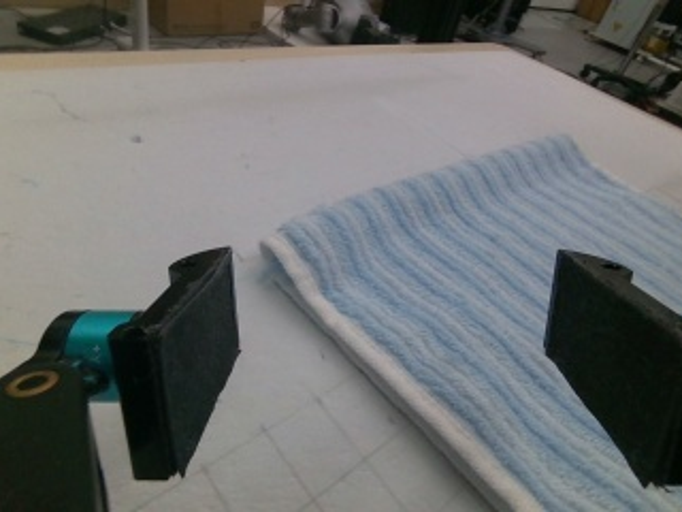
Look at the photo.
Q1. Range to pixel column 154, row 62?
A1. About 0.321 meters.

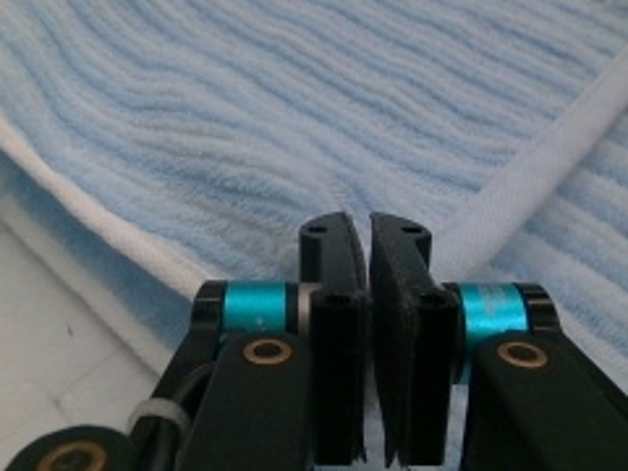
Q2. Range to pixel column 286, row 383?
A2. About 0.065 meters.

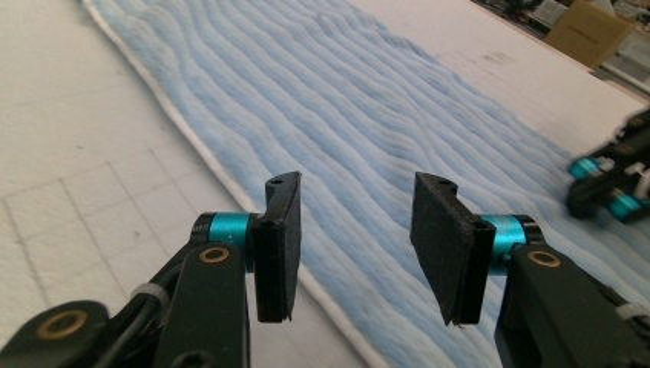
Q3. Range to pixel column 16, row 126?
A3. About 0.158 meters.

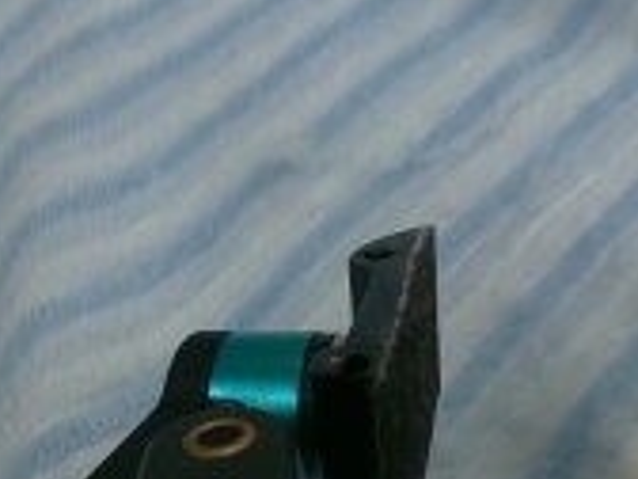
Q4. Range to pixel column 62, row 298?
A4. About 0.154 meters.

